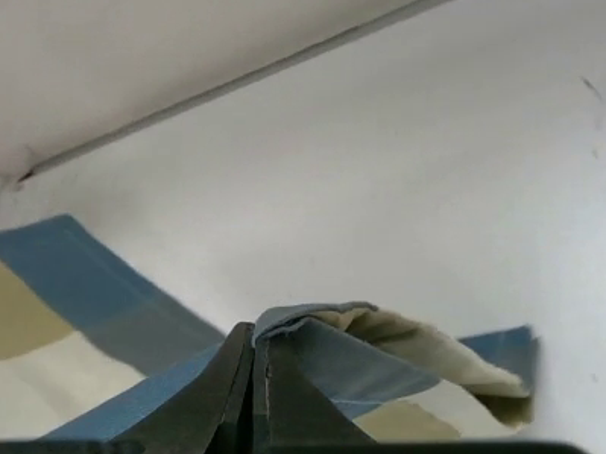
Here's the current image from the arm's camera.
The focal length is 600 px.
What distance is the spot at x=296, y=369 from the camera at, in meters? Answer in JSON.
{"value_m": 0.106}
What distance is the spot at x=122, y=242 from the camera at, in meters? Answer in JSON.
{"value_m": 0.709}
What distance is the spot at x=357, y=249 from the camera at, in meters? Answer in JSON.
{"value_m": 0.516}
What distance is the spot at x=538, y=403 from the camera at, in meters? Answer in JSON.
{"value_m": 0.401}
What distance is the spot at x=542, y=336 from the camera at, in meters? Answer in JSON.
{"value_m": 0.411}
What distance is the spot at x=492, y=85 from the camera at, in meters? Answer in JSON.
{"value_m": 0.488}
